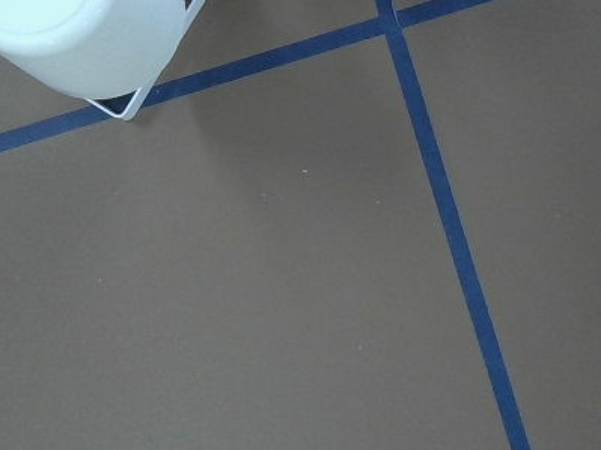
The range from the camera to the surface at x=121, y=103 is 0.381 m.
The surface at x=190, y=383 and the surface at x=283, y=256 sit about 0.086 m from each other.
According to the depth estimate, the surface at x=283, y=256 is 0.384 m from the camera.
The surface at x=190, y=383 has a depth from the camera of 0.391 m.
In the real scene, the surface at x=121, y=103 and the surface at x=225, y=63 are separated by 0.060 m, point to point.
